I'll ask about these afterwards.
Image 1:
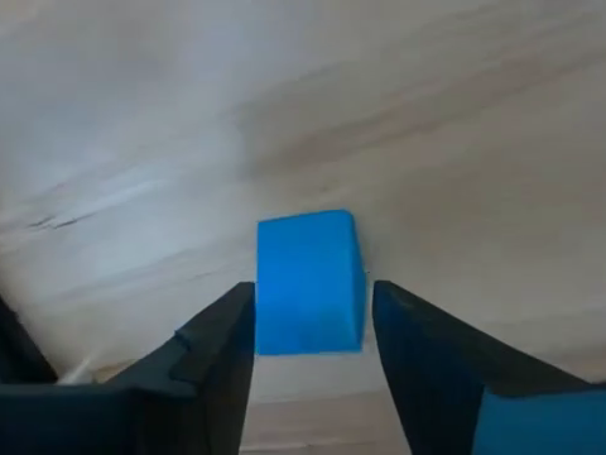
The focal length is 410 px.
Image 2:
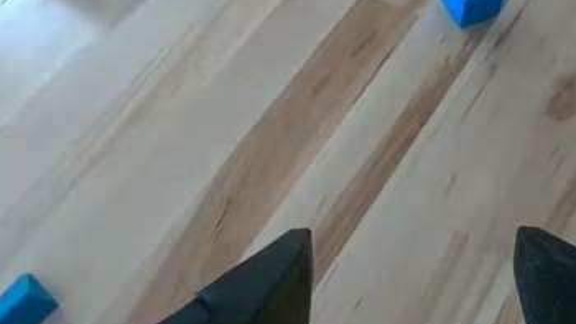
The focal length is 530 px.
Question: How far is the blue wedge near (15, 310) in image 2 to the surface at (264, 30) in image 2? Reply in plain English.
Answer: I'd say 215 millimeters.

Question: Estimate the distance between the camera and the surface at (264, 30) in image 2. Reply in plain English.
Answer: Estimated at 365 millimeters.

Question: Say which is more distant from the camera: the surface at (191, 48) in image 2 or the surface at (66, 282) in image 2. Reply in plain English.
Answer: The more distant is the surface at (191, 48) in image 2.

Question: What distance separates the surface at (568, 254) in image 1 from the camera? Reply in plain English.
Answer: The depth is 114 millimeters.

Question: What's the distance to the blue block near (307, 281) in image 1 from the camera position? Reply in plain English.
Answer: Its depth is about 116 millimeters.

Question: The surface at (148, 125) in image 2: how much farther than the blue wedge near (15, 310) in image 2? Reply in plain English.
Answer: The surface at (148, 125) in image 2 is farther by 59 millimeters.

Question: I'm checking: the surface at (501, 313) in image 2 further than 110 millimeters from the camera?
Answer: Yep.

